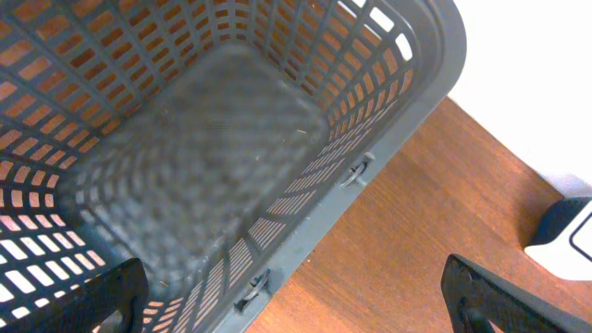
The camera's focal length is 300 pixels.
the basket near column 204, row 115 L/R of the jaws	Left
the basket depth value	0.46 meters
